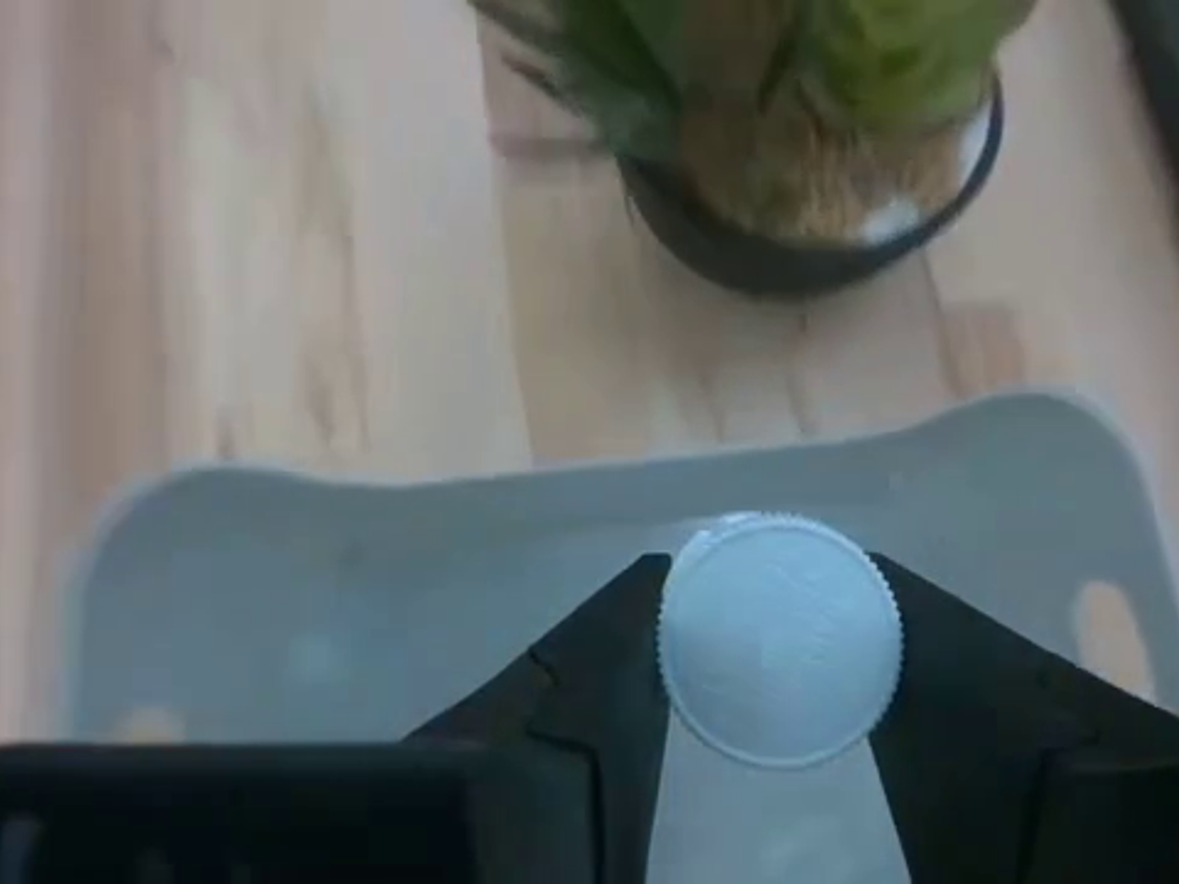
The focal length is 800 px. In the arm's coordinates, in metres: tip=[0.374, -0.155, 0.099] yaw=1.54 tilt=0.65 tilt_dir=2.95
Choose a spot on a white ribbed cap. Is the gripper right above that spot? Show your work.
White ribbed cap: at (779, 642)
Spot straight below the gripper: (765, 582)
Gap right in the image ≈ -0.004 m
Gap up in the image ≈ -0.009 m
Image right, in the arm's axes = (cos(yaw), sin(yaw)) = (cos(1.54), sin(1.54)) = (0.031, 1.000)
Image up, in the arm's axes = (-sin(yaw), cos(yaw)) = (-1.000, 0.031)
Move = gap right × image right + gap up × image up = -0.004 × (0.031, 1.000) + (-0.009) × (-1.000, 0.031) = (0.009, -0.004) m
New position = tip + move = (0.374, -0.155) + (0.009, -0.004) = (0.383, -0.159) m
Length of the move = √(0.009² + (-0.004)²) = 0.010 m
Lined up (within 0.02 m)? 0.010 < 0.02, so yes
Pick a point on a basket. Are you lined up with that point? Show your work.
Basket: at (340, 612)
Spot straight below the gripper: (765, 582)
Gap right in the image ≈ -0.087 m
Gap up in the image ≈ 0.003 m
Image right, in the arm's axes = (cos(yaw), sin(yaw)) = (cos(1.54), sin(1.54)) = (0.031, 1.000)
Image up, in the arm's axes = (-sin(yaw), cos(yaw)) = (-1.000, 0.031)
Move = gap right × image right + gap up × image up = -0.087 × (0.031, 1.000) + 0.003 × (-1.000, 0.031) = (-0.006, -0.087) m
New position = tip + move = (0.374, -0.155) + (-0.006, -0.087) = (0.368, -0.242) m
Length of the move = √((-0.006)² + (-0.087)²) = 0.087 m
Lined up (within 0.02 m)? 0.087 ≥ 0.02, so no
